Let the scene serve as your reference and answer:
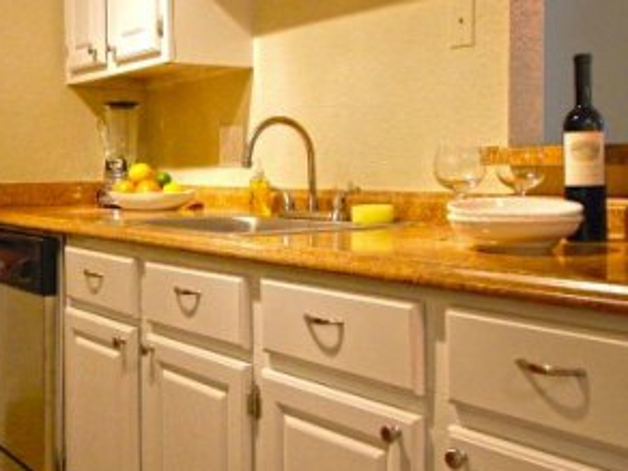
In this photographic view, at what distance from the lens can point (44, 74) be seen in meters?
2.98

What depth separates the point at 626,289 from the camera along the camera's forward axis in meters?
0.94

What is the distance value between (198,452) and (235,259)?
16.7 inches

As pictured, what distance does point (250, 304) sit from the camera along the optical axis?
1563mm

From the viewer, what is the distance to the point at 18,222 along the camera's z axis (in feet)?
7.95

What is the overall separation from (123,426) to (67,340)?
0.39m

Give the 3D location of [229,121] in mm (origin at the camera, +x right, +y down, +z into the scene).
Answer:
(-290, -389, 2769)

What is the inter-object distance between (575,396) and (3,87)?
2455mm

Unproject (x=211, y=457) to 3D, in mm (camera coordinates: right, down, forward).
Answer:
(-206, 441, 1663)

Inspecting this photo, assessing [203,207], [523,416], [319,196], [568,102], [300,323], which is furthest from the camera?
[568,102]

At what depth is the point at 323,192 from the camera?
7.63 feet

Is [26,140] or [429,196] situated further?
[26,140]

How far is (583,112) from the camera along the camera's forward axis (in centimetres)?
147

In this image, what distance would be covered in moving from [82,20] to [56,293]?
111 centimetres

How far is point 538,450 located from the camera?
107cm

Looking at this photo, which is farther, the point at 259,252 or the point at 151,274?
the point at 151,274

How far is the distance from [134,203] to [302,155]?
590mm

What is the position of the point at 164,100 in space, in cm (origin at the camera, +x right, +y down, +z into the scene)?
(-58, -53, 314)

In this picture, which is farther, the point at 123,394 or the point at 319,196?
the point at 319,196

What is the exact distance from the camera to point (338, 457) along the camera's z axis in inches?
54.0

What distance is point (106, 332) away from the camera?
203 centimetres

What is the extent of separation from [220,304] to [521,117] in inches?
31.5

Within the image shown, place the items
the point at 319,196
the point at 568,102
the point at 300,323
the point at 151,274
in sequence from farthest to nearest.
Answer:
the point at 568,102, the point at 319,196, the point at 151,274, the point at 300,323
